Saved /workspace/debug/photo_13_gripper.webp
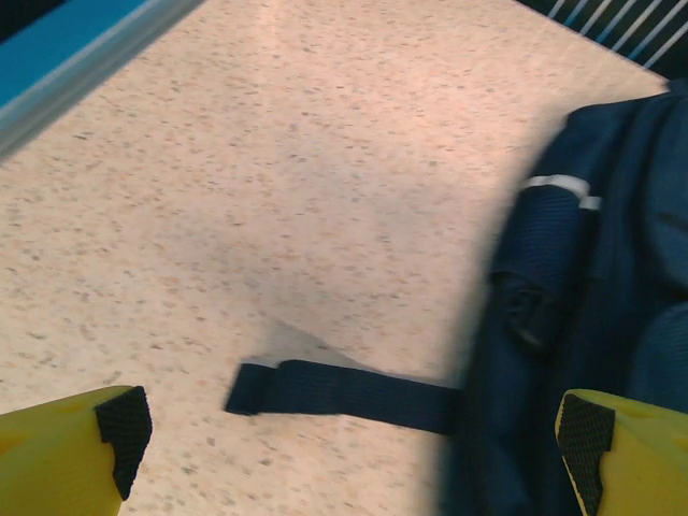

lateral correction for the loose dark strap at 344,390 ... 0.3 cm to the left.
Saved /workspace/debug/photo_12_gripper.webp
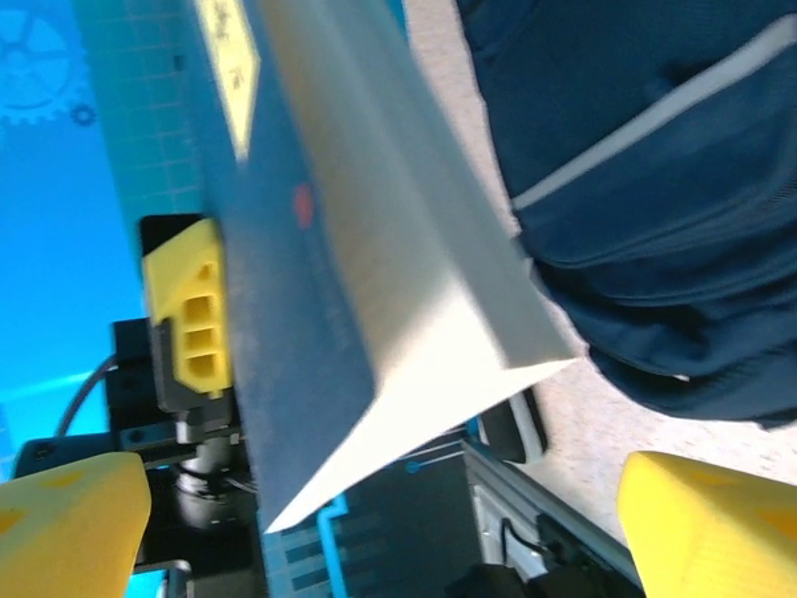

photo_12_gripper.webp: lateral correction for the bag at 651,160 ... Right.
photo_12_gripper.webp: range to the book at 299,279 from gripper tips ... 4.0 cm.
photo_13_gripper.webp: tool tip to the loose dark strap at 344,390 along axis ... 9.6 cm.
